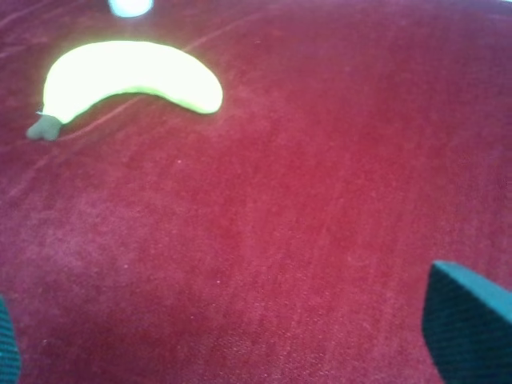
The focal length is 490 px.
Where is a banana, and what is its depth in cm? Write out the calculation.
Pixel: (129, 78)
Edge pixels: (42, 96), (207, 68)
Span in the image = sqrt((207 - 42)^2 + (96 - 68)^2) = 167 px
Actual span: about 16.0 cm
Distance = focal length * actual span / span in the image = 490 * 16.0 / 167 = 46.9 cm
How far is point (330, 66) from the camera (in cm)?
50.8
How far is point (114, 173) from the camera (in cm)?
44.4
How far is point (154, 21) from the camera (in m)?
0.560
